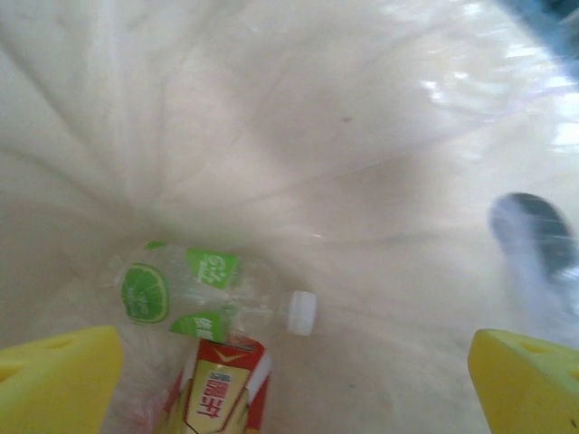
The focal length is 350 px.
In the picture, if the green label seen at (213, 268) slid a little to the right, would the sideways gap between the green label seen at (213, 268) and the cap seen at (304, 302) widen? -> no
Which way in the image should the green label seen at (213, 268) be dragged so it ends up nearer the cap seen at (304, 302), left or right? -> right
